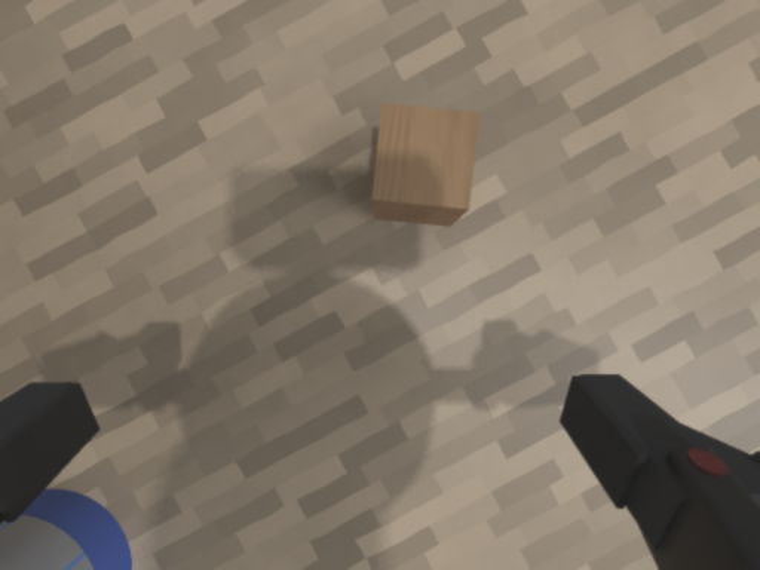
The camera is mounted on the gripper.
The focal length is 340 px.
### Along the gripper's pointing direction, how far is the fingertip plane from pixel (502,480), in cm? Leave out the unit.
2.8

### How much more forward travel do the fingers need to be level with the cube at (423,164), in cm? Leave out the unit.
4.8

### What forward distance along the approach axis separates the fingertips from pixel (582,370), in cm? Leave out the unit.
4.4

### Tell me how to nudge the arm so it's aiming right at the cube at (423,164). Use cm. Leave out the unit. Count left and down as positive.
-2.5, -4.8

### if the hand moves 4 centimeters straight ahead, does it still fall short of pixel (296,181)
Yes

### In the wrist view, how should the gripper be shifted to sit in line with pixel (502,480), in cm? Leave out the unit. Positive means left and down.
-5.9, 6.6

